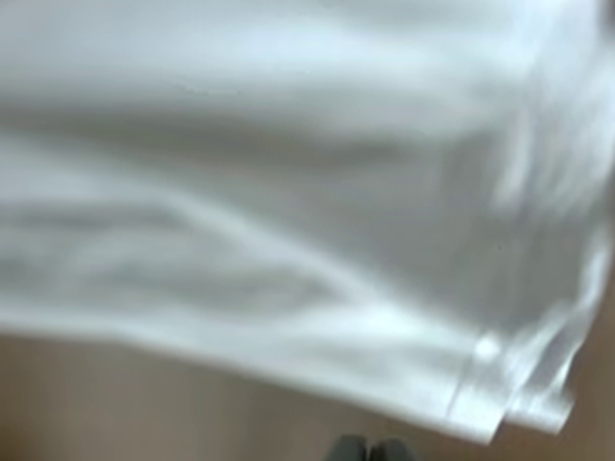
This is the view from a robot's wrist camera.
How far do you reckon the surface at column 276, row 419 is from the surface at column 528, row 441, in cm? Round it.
~12 cm

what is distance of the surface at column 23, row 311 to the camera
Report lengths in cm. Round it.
~34 cm

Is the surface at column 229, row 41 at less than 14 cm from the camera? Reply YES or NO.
NO

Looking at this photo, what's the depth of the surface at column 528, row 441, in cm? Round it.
~29 cm

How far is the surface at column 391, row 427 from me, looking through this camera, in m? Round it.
~0.31 m

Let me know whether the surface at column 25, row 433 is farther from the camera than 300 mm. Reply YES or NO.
YES

